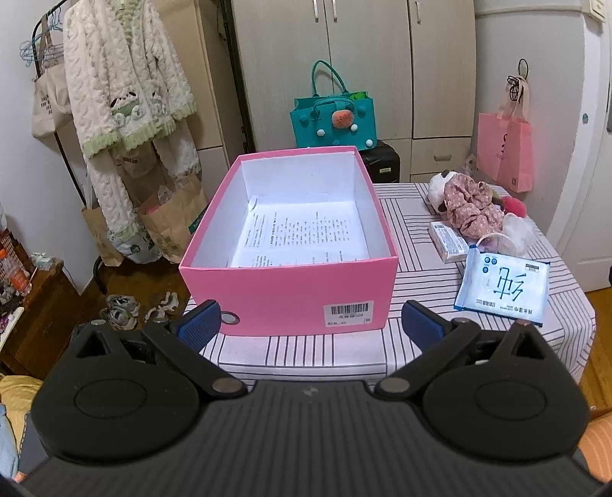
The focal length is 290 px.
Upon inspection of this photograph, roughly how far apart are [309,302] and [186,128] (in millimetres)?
1133

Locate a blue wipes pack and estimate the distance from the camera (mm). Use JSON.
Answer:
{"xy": [503, 287], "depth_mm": 279}

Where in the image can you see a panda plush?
(440, 187)

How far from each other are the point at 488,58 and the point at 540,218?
2.356 ft

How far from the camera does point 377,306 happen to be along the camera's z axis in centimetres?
26.7

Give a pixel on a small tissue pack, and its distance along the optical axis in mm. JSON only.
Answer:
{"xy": [448, 241], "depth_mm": 368}

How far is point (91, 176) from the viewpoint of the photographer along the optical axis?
2.316 feet

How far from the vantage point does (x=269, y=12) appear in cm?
80.8

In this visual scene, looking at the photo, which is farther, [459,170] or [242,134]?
[242,134]

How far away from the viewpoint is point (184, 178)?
1.149 m

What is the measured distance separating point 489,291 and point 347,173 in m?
0.294

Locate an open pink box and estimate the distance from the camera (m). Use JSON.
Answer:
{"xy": [291, 291], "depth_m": 0.252}

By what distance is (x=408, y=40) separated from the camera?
0.896 meters

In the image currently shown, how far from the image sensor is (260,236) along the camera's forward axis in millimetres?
449

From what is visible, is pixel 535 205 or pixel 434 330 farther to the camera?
pixel 535 205

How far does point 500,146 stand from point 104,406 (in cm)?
119.5

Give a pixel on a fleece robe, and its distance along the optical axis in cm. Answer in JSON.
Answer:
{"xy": [122, 88], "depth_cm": 67.1}

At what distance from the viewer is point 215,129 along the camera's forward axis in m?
1.172

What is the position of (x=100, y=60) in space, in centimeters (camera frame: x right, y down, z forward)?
(-62.2, -52.7, 55.7)

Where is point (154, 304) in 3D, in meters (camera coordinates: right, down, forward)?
(-0.697, 0.309, 1.138)

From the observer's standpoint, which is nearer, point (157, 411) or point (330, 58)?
point (157, 411)

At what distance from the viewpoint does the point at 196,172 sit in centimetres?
123.2

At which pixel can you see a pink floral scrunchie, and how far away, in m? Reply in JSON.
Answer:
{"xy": [474, 208], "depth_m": 0.349}
